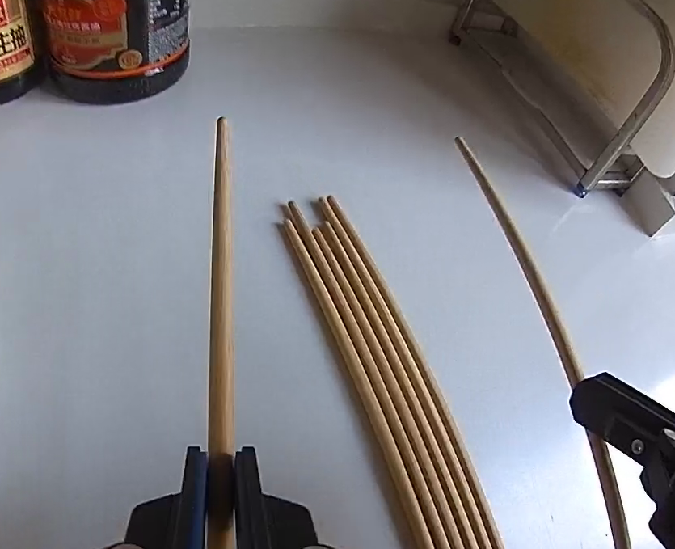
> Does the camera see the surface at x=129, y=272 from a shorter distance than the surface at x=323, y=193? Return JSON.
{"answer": true}
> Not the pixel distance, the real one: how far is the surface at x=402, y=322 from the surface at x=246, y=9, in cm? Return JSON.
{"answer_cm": 29.3}
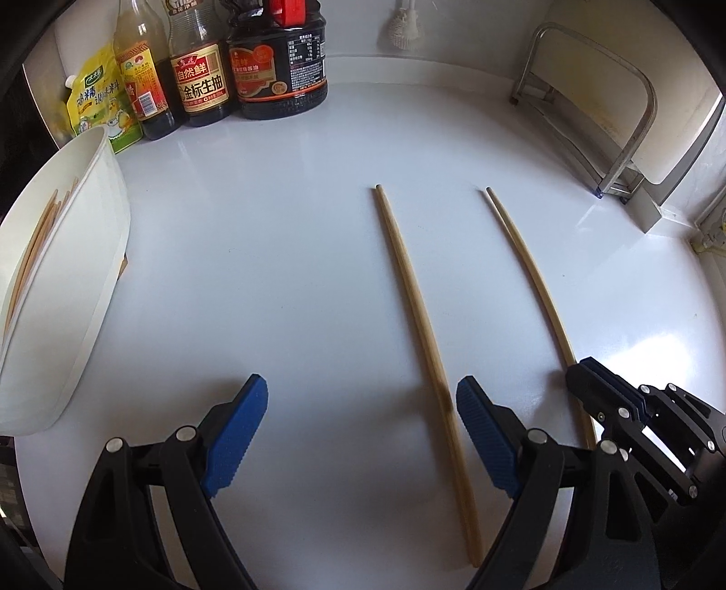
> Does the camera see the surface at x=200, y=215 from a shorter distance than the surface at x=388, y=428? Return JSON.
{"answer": false}
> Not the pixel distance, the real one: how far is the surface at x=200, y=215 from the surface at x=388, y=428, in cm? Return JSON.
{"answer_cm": 18.3}
